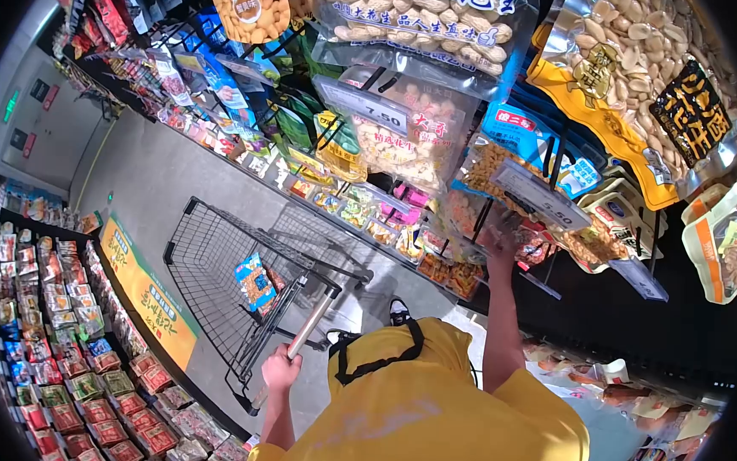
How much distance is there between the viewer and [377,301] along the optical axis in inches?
55.18

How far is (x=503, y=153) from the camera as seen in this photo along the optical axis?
0.998ft

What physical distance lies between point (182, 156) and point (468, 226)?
218.3 centimetres

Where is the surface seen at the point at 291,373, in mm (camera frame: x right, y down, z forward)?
(-179, 337, 531)

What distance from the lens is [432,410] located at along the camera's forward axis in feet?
0.82

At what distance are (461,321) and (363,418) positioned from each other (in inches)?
46.52

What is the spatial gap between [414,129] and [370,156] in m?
0.12

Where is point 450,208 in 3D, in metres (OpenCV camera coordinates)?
(0.209, -0.054, 0.639)

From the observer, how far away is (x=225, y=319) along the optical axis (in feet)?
2.84

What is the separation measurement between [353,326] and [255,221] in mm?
876

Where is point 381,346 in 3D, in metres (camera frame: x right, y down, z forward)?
(0.026, 0.239, 0.501)

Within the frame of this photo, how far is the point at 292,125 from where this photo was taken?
0.66m

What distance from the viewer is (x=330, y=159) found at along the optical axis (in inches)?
28.92

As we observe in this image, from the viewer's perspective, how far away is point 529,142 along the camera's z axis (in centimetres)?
26.2

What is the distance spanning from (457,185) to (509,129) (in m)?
0.17

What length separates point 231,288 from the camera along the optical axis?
42.43 inches

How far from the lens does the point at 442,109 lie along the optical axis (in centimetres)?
31.3
